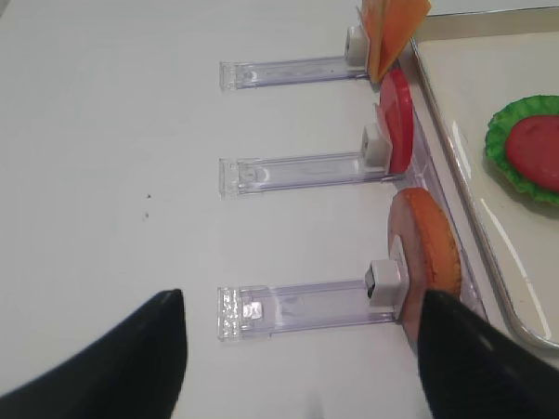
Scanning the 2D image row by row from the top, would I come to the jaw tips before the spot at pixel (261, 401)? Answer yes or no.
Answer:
yes
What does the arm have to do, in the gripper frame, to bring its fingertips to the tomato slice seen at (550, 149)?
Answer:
right: 205mm; down: 25mm; forward: 256mm
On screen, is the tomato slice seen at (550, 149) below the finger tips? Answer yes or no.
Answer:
no
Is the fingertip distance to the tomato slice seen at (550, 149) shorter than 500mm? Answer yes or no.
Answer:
yes
